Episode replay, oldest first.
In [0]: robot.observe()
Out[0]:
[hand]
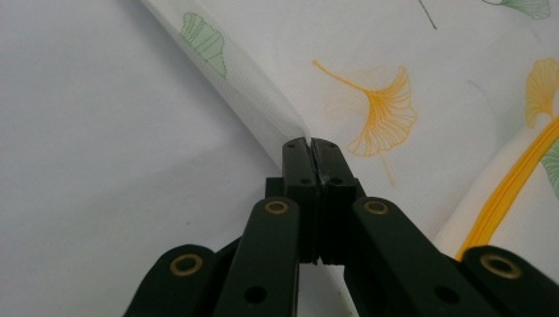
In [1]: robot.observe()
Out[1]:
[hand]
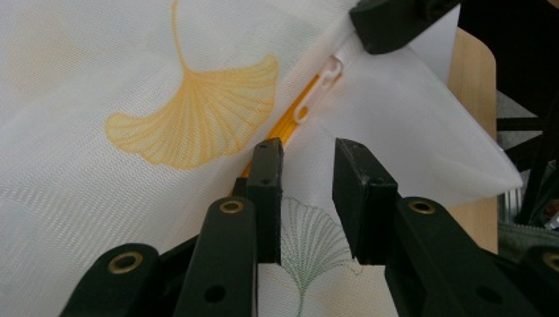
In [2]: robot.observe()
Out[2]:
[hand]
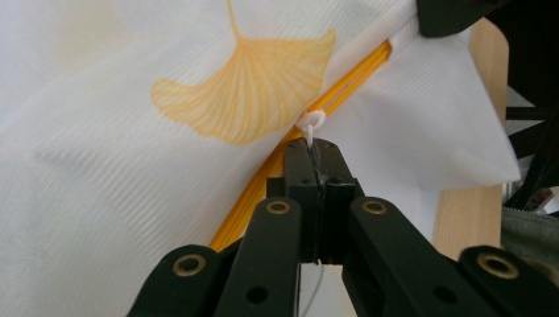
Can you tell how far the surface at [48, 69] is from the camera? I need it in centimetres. 12.2 centimetres
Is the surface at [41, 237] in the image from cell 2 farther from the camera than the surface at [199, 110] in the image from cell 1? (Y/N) N
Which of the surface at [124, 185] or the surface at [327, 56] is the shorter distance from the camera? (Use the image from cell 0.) the surface at [124, 185]
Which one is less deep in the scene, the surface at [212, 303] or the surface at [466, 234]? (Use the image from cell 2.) the surface at [212, 303]
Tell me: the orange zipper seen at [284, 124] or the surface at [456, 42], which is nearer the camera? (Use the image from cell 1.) the orange zipper seen at [284, 124]
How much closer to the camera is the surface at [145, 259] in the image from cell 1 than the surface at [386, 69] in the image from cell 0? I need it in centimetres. 12.7 centimetres
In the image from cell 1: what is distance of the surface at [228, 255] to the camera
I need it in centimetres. 5.8 centimetres
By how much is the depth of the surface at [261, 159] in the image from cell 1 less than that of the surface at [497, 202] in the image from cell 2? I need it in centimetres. 12.4 centimetres
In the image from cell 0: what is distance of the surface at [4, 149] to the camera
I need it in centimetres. 11.7 centimetres
